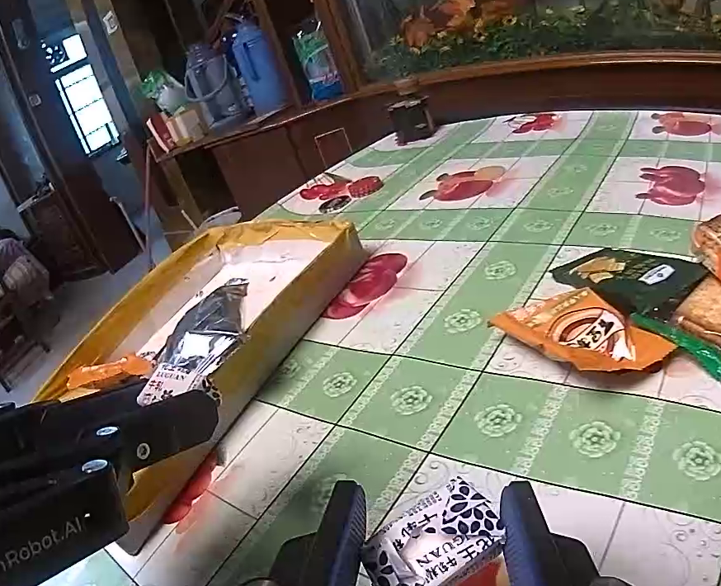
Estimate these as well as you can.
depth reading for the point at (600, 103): 1.130 metres
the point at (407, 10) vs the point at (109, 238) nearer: the point at (407, 10)
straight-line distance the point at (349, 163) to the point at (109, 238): 3.524 metres
